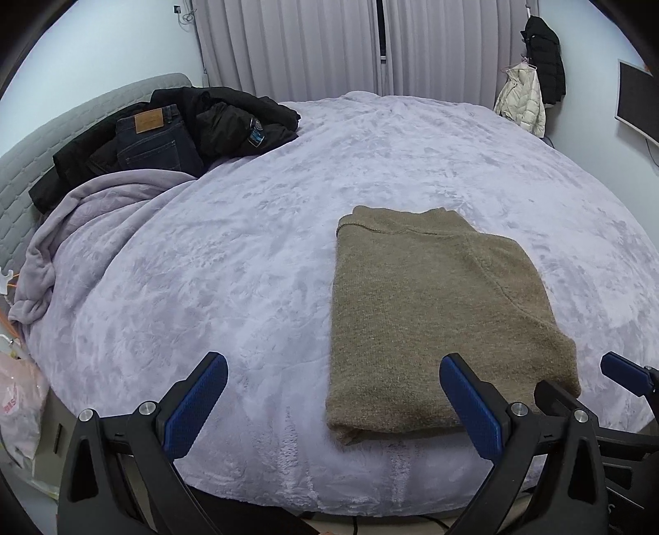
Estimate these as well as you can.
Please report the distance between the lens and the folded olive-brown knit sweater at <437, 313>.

about 19.0 centimeters

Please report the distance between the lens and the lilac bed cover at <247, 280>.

about 29.7 centimeters

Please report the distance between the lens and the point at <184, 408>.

about 6.5 centimeters

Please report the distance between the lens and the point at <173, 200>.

about 50.4 centimeters

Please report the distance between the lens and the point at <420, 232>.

about 30.0 centimeters

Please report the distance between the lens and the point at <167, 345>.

about 23.8 centimeters

